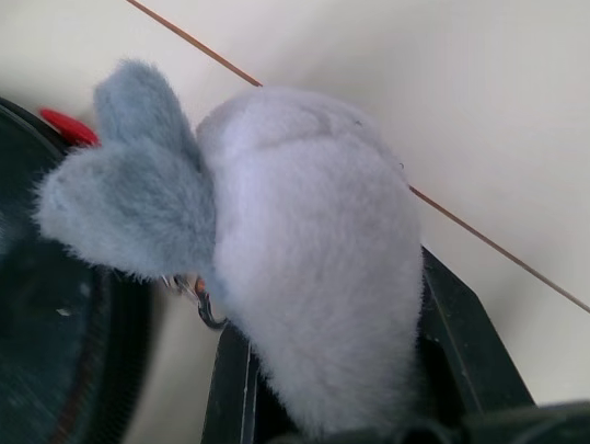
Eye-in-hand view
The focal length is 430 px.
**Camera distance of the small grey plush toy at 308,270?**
0.057 m.

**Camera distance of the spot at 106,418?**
0.113 m.

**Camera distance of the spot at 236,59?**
0.163 m.

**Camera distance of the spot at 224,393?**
0.061 m.

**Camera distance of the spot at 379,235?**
0.061 m.

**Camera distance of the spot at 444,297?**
0.067 m.

